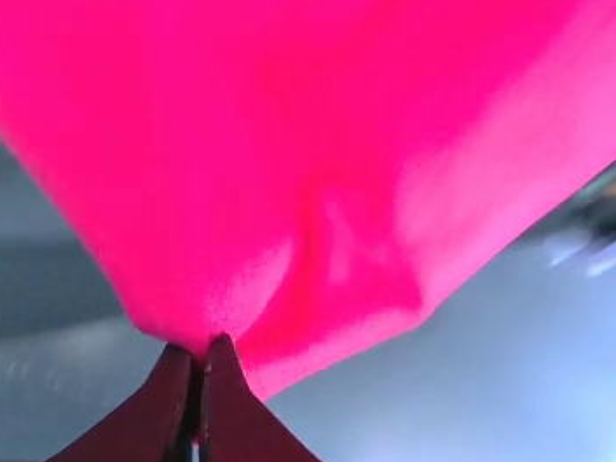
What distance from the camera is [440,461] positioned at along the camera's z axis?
59.3 cm

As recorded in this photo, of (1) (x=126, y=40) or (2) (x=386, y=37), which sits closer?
(1) (x=126, y=40)

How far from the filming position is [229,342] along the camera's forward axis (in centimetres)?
14.0

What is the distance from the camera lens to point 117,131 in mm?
194

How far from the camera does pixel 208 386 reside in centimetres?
10.9

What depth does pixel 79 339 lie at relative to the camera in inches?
12.30

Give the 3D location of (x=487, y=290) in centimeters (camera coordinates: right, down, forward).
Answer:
(11.4, 3.9, 45.3)

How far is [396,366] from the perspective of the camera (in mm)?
461

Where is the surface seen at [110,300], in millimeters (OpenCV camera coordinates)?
(-92, 32, 310)

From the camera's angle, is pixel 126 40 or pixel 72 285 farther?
pixel 72 285

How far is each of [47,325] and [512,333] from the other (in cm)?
33.6

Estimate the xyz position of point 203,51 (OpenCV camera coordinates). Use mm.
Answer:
(-32, -54, 207)

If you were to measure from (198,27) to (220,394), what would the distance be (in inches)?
5.24

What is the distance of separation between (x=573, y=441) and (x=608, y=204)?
0.357 metres

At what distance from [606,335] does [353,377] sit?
0.830 ft

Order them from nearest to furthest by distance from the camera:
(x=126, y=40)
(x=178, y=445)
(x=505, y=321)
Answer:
(x=178, y=445) < (x=126, y=40) < (x=505, y=321)

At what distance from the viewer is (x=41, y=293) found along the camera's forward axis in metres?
0.286

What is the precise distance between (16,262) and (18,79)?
0.113m

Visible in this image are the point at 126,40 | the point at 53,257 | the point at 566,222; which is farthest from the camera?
the point at 566,222

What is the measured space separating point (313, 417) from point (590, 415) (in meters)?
0.361

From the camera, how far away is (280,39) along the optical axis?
0.218m

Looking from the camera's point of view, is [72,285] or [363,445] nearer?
[72,285]

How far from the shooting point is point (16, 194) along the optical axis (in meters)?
0.253
